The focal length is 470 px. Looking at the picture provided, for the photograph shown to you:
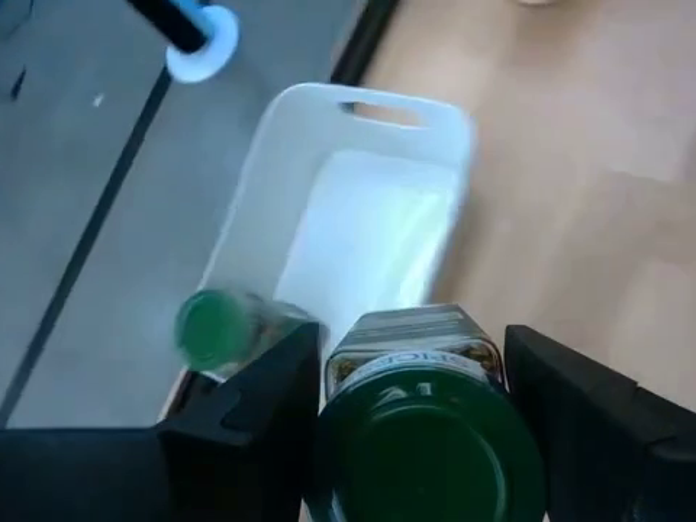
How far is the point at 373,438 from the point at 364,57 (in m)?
0.35

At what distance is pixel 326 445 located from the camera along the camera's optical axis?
8.0 cm

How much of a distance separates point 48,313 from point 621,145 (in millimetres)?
1822

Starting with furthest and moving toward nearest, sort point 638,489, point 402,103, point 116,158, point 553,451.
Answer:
point 116,158, point 402,103, point 553,451, point 638,489

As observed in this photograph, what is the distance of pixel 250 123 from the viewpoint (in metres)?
1.48

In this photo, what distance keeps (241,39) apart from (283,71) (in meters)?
0.23

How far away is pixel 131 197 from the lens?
1.60m

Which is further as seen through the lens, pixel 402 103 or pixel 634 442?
pixel 402 103

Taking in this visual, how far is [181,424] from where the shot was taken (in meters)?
0.06

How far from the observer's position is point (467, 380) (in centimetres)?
7.8

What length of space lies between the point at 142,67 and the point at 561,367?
1952 millimetres

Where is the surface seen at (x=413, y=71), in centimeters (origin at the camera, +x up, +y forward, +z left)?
(14.8, 36.7, -5.2)

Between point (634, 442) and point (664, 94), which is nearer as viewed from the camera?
point (634, 442)

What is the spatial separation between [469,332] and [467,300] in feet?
0.73

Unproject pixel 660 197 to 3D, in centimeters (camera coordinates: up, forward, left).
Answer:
(3.9, 28.7, -19.5)

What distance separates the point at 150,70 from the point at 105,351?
1.00 metres

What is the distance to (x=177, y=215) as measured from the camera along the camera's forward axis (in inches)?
59.43

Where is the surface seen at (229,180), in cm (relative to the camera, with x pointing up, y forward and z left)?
(24.8, 145.9, 36.4)

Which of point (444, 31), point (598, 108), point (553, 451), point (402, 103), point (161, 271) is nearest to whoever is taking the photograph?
point (553, 451)

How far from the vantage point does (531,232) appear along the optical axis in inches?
12.20

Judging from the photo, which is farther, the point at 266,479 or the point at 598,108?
the point at 598,108

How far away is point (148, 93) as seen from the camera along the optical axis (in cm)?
167.8

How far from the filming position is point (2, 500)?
0.04 metres
